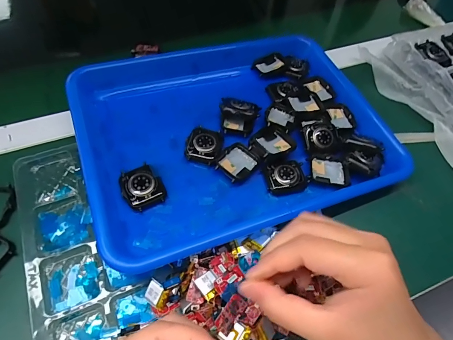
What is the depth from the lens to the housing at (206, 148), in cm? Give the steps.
Opposite edges: (186, 140), (222, 150)
Real size across the view ≈ 3.9 cm
Size in the image = √((222 − 186)² + (150 − 140)²) = 37 px
Focal length ≈ 310 px
Distance = focal length × real size ÷ size in the image = 310 × 3.9 ÷ 37 = 32.7 cm
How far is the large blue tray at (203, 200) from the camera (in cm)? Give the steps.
Opposite edges: (93, 220), (411, 154)
Real size across the view ≈ 36.4 cm
Size in the image = √((411 − 93)² + (220 − 154)²) = 325 px
Distance = focal length × real size ÷ size in the image = 310 × 36.4 ÷ 325 = 34.7 cm
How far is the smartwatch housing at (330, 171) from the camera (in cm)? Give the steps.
Opposite edges: (311, 171), (348, 171)
Real size across the view ≈ 4.0 cm
Size in the image = 348 − 311 = 37 px
Distance = focal length × real size ÷ size in the image = 310 × 4.0 ÷ 37 = 33.5 cm
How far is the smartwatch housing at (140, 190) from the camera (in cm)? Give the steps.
Opposite edges: (134, 169), (150, 207)
Real size across the view ≈ 4.0 cm
Size in the image = √((150 − 134)² + (207 − 169)²) = 41 px
Distance = focal length × real size ÷ size in the image = 310 × 4.0 ÷ 41 = 30.2 cm
